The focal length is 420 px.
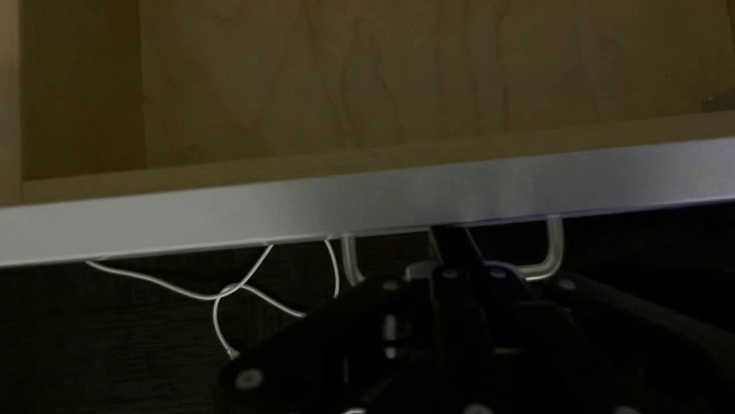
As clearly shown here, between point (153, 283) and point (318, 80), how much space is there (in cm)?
90.1

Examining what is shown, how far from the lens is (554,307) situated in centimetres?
10.2

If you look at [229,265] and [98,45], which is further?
[229,265]

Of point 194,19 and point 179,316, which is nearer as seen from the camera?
point 194,19

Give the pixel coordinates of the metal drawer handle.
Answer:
(546, 269)

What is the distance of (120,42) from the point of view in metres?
0.235

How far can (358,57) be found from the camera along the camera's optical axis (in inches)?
9.66

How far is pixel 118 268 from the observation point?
0.975 metres

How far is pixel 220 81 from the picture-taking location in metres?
0.248

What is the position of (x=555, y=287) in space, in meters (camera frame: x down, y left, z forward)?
(0.023, -0.053, 0.120)

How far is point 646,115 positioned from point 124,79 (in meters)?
0.289

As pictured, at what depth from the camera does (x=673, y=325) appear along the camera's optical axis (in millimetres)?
102

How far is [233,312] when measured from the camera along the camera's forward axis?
0.957m

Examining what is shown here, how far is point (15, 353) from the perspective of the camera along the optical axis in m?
0.986

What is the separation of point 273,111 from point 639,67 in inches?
8.20

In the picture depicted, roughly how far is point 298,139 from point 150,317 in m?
0.904

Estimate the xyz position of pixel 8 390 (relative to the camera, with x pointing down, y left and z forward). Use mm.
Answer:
(421, 843, 981)

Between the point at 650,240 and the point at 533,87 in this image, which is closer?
the point at 533,87
